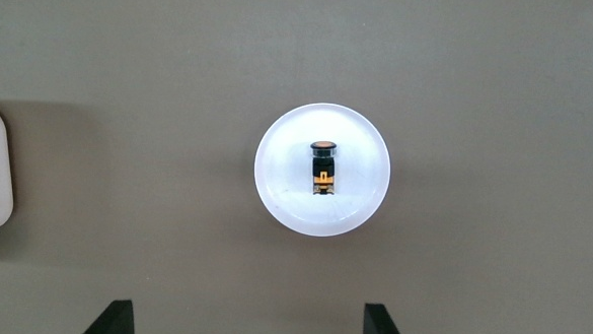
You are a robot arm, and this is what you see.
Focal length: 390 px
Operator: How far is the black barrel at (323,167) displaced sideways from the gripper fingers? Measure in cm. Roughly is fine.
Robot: 7 right
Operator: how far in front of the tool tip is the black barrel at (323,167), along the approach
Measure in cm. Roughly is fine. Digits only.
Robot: 36
